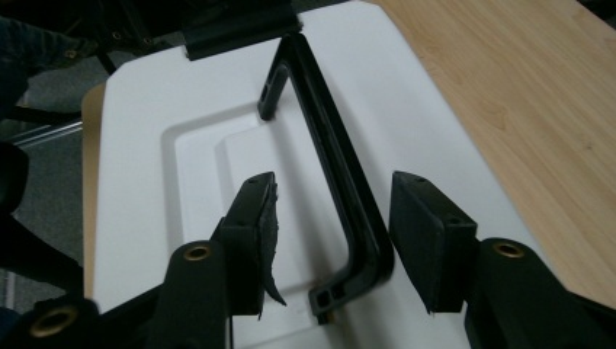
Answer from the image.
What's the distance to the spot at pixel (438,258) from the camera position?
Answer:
around 0.070 m
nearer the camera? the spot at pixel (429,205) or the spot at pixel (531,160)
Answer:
the spot at pixel (429,205)
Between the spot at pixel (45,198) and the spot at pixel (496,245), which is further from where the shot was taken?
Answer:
the spot at pixel (45,198)
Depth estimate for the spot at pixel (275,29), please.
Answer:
around 0.221 m
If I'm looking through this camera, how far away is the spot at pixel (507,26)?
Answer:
around 0.364 m
